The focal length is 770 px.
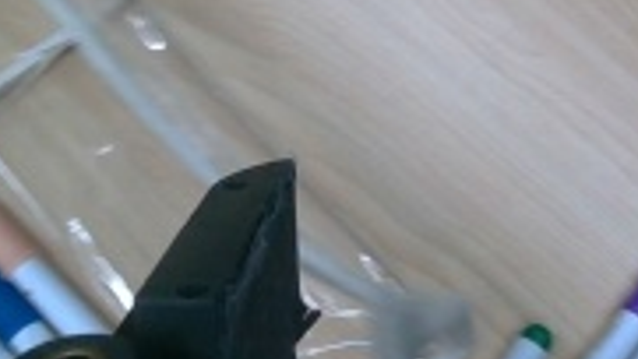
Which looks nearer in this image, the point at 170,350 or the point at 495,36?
the point at 170,350

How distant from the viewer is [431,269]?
34.8 centimetres

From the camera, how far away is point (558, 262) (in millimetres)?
344

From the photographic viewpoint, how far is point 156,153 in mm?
373

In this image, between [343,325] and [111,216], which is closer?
[343,325]

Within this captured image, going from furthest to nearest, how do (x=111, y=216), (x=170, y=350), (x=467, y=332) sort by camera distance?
1. (x=111, y=216)
2. (x=467, y=332)
3. (x=170, y=350)

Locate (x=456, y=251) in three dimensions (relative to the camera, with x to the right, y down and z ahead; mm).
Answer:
(64, 33, 349)

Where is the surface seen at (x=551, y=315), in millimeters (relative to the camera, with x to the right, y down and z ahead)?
(105, 61, 337)

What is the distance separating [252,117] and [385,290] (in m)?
0.105

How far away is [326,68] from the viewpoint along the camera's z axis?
38.1cm

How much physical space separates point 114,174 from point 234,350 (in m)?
0.310

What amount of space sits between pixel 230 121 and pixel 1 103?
0.109m

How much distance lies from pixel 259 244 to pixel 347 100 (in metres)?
0.295

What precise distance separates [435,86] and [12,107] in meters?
0.202

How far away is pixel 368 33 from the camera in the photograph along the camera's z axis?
38.5cm

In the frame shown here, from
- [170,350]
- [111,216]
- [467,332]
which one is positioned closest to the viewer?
[170,350]

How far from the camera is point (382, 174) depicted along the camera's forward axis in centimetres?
36.3

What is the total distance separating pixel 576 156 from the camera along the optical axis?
0.358 meters

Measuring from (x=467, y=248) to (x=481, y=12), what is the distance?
0.123 m

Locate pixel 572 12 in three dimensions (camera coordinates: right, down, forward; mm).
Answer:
(131, -86, 380)

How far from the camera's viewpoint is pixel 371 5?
38.9 cm

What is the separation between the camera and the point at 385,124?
1.214 ft

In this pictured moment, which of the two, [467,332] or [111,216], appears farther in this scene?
[111,216]
